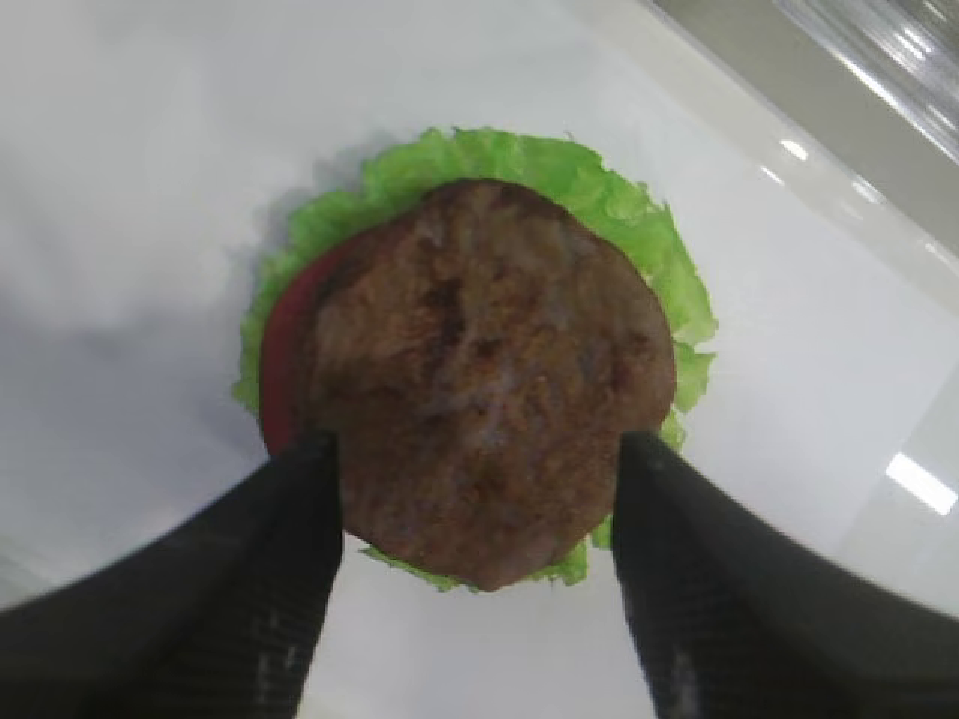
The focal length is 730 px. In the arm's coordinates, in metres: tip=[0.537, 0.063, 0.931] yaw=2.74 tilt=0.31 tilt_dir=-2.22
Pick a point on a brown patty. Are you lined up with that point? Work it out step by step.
Brown patty: pixel (487, 343)
Where the gripper would land: (465, 430)
Offset right in the image ≈ 0.005 m
Offset up in the image ≈ 0.021 m
Image right, in the arm's axes = (cos(yaw), sin(yaw)) = (cos(2.74), sin(2.74)) = (-0.920, 0.391)
Image up, in the arm's axes = (-sin(yaw), cos(yaw)) = (-0.391, -0.920)
Move = offset right × image right + offset up × image up = 0.005 × (-0.920, 0.391) + 0.021 × (-0.391, -0.920) = (-0.013, -0.017) m
Goal = tip + move = (0.537, 0.063) + (-0.013, -0.017) = (0.524, 0.046) m
Distance to move = √((-0.013)² + (-0.017)²) = 0.021 m
Lined up (within 0.02 m)? 0.021 ≥ 0.02, so no
